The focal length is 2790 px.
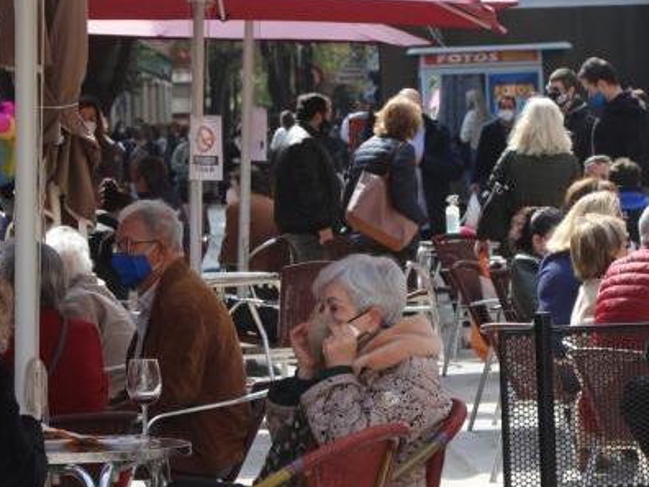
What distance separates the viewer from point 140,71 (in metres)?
57.4

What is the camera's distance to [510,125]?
21.7 m

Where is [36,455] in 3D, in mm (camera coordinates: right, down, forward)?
(-742, 546, 7241)

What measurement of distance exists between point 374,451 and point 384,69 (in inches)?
1749

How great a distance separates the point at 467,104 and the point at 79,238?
29686 mm

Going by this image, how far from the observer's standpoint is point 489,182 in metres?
18.3

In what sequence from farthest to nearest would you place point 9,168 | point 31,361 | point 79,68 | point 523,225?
1. point 523,225
2. point 9,168
3. point 79,68
4. point 31,361

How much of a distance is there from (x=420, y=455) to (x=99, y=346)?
1.84 meters

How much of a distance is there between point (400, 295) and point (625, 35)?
47.1 m

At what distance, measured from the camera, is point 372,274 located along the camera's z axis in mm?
7876

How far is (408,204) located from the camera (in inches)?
703

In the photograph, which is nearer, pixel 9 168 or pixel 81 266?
pixel 81 266

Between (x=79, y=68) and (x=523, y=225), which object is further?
(x=523, y=225)

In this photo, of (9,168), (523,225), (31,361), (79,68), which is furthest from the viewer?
(523,225)

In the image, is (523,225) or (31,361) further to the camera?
(523,225)

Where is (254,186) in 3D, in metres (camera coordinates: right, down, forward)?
(-0.73, -0.60, 29.34)

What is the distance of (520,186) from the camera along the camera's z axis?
57.2 ft

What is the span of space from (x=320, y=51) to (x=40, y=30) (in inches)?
2382

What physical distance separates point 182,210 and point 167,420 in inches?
900

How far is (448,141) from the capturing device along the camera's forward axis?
21544 mm

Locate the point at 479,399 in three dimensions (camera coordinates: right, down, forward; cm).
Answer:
(82, 83, 1478)

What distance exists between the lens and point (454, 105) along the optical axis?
4029 cm

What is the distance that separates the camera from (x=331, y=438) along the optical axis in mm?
7654
